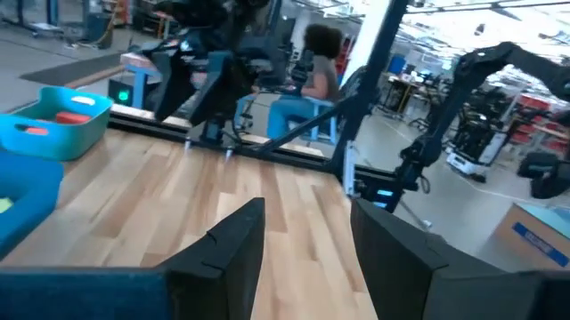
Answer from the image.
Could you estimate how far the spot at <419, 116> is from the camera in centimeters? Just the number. 460
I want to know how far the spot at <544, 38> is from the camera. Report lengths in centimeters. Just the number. 399
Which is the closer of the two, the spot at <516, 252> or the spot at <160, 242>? spot at <160, 242>
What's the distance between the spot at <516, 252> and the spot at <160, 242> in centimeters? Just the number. 307
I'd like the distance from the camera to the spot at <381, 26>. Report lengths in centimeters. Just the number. 69
